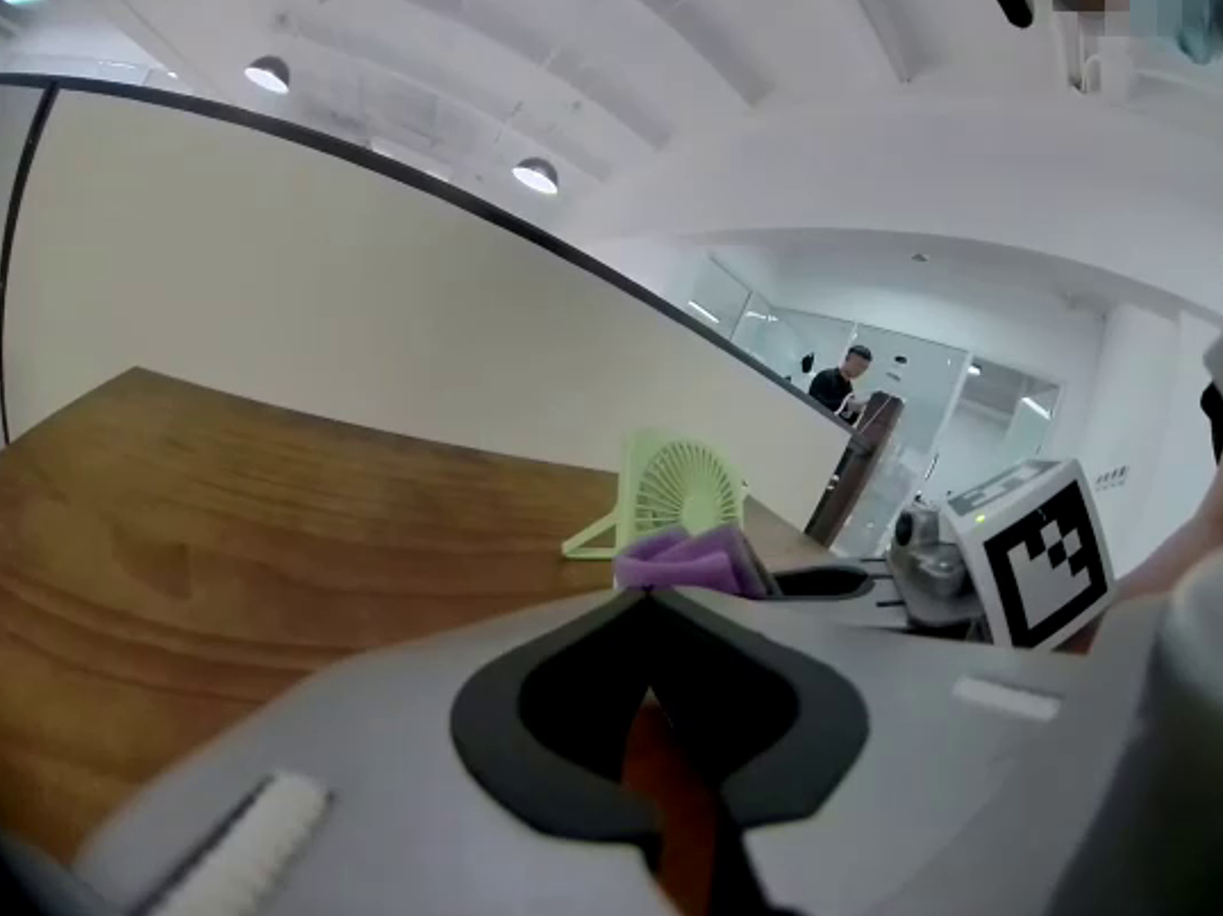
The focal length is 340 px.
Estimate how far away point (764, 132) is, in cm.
246.3
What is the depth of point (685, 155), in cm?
327.2
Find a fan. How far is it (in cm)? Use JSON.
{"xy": [683, 492], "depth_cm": 24.7}
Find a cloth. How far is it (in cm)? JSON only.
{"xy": [692, 560], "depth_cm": 17.0}
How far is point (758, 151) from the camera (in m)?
2.48
